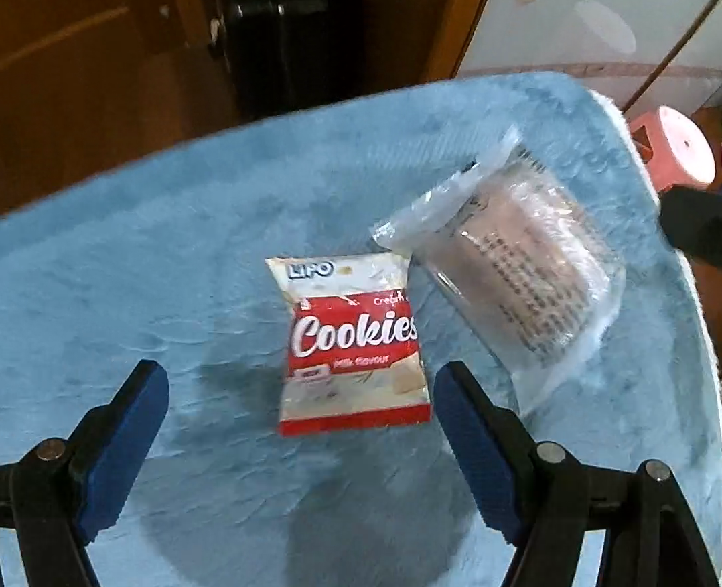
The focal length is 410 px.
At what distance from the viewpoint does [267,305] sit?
0.624 ft

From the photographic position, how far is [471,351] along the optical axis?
200 mm

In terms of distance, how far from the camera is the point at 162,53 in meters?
0.97

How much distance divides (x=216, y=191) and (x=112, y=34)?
43.36 inches

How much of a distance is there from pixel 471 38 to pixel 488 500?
657 mm

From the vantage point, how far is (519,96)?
244 mm

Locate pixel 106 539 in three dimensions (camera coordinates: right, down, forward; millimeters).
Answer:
(-121, 130, 152)

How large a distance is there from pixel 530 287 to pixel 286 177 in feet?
0.44

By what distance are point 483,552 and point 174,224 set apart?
23.7 cm

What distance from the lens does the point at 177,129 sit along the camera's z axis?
0.93 metres

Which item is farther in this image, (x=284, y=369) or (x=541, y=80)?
(x=541, y=80)

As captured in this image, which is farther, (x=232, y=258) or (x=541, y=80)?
(x=541, y=80)

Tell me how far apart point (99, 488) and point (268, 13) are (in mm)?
760

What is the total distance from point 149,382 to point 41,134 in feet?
4.11

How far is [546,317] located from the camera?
0.18 metres

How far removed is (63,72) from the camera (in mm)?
853

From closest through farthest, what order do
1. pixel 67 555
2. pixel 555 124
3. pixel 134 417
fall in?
pixel 67 555, pixel 134 417, pixel 555 124

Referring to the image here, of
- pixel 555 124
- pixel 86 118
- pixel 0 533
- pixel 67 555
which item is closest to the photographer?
pixel 67 555

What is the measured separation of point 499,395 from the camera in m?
0.20

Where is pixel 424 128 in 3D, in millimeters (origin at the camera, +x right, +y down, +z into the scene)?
(40, -95, 226)

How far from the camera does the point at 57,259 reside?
0.18 meters

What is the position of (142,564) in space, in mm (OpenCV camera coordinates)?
(-101, 141, 152)

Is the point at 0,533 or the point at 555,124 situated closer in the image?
the point at 0,533
